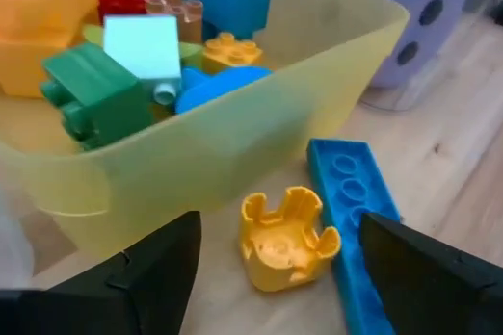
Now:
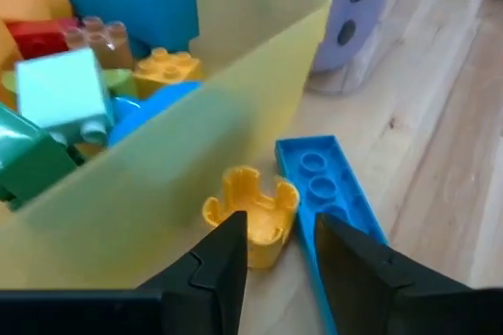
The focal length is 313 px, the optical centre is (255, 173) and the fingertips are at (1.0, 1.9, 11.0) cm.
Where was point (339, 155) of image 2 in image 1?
[371, 162]
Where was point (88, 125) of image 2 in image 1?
[162, 86]
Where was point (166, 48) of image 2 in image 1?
[233, 34]
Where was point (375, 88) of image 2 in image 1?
[424, 113]
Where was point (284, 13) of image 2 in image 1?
[356, 22]
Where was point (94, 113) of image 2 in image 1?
[171, 76]
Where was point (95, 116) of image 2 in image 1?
[171, 80]
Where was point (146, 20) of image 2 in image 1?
[222, 4]
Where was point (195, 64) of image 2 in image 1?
[258, 54]
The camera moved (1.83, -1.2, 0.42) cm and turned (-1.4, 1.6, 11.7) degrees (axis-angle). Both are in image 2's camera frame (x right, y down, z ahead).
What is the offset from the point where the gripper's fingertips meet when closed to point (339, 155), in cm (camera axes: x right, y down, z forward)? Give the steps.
Same point in image 1: (371, 162)
Lens distortion: small
Without the rotation = (371, 162) rotated by (1.4, -1.6, -11.7) degrees = (356, 132)
Shift in y = 132 - 155 = -23 px
Pixels from centre = 132 - 173 = -41 px
Depth = (focal length · move down - pixels from centre · move ahead) / shift = (313 · (-1.2) - (-41) · 0.42) / (-23) = (-375.6 - (-17.22)) / (-23) = -358.38 / (-23) = 15.6 cm
Right of the camera = (x - centre x) · depth / focal length = (339 - 255) · 15.6 / 313 = 4.2 cm
Down from the camera = (y - centre y) · depth / focal length = (155 - 173) · 15.6 / 313 = -0.9 cm
From the fingertips = (right, down, depth) - fingertips = (4.2, -0.9, 15.6) - (1.0, 1.9, 11.0) = (3.2, -2.8, 4.6) cm
If I closed now, would that point be between the fingertips? no
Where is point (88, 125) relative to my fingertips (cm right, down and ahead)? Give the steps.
Same point in image 1: (162, 86)
Lens distortion: small
Without the rotation = (162, 86) rotated by (1.4, -1.6, -11.7) degrees = (135, 99)
Shift in x = 135 - 88 = 47 px
Pixels from centre = 135 - 255 = -120 px
Depth = (focal length · move right - pixels from centre · move ahead) / shift = (313 · 1.83 - (-120) · 0.42) / 47 = (572.79 - (-50.4)) / 47 = 623.19 / 47 = 13.3 cm
Right of the camera = (x - centre x) · depth / focal length = (88 - 255) · 13.3 / 313 = -7.1 cm
Down from the camera = (y - centre y) · depth / focal length = (125 - 173) · 13.3 / 313 = -2.0 cm
From the fingertips = (right, down, depth) - fingertips = (-7.1, -2.0, 13.3) - (1.0, 1.9, 11.0) = (-8.1, -3.9, 2.3) cm
If I closed now, would that point be between the fingertips? no
